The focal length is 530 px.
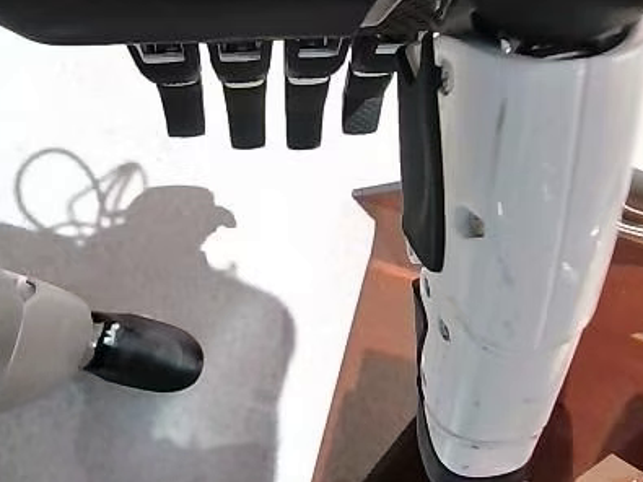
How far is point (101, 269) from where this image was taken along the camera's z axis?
0.500 m

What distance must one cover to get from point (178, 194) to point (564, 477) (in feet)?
1.704

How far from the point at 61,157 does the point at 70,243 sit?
89mm

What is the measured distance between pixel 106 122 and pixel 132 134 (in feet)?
0.095

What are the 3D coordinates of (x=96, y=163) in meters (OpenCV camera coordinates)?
(-0.229, -0.078, 0.513)

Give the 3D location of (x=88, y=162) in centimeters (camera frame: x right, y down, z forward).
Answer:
(-23.7, -7.9, 51.1)

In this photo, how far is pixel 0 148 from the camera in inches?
19.14

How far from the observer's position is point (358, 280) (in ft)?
1.898

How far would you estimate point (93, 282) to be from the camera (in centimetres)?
49.6

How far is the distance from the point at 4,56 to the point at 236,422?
0.436 meters

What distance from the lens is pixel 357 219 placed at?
58.9cm

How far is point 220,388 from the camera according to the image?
518 mm

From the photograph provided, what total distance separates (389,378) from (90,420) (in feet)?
0.958

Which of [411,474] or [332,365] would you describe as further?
[332,365]

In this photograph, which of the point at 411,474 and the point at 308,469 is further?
the point at 308,469

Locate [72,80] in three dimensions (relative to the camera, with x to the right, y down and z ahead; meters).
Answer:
(-0.261, -0.167, 0.518)

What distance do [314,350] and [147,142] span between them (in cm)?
27.6

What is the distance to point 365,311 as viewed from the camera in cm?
57.4

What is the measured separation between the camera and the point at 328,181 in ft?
1.924

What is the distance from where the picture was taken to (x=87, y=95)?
0.520 m
